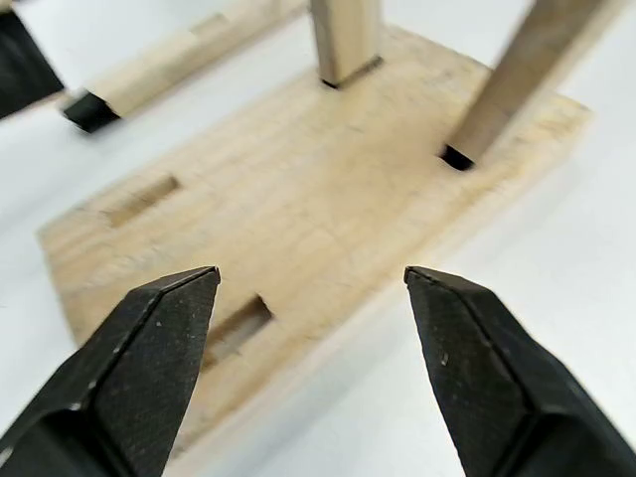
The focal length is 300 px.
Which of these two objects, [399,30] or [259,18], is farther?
[259,18]

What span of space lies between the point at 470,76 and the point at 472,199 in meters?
0.082

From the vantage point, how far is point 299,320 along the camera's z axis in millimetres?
112

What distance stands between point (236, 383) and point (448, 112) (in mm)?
157

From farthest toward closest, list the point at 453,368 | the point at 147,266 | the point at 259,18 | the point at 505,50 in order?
the point at 259,18
the point at 147,266
the point at 505,50
the point at 453,368

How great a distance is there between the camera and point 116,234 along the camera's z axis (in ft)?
0.475

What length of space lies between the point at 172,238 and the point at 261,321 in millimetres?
59

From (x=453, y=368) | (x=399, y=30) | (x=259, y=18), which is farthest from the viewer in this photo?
(x=259, y=18)

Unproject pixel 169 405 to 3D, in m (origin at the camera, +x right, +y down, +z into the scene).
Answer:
(-0.034, 0.035, 0.071)

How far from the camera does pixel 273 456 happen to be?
0.381 ft

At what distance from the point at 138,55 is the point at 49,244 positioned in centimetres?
17.1

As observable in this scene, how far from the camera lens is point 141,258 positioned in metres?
0.135

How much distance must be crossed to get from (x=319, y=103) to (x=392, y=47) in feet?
0.205

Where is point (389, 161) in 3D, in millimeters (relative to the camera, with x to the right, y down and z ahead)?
(35, -45, 142)

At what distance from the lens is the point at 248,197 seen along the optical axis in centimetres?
14.4

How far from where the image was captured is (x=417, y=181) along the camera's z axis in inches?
5.31

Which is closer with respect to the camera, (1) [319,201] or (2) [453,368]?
(2) [453,368]

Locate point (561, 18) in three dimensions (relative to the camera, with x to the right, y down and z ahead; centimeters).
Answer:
(6.8, -6.5, 8.1)

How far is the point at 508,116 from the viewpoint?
108 millimetres

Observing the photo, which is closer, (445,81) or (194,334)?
(194,334)

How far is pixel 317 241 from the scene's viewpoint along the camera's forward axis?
0.127 m

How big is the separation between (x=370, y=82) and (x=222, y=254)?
0.417 ft

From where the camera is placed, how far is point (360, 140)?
15.1cm
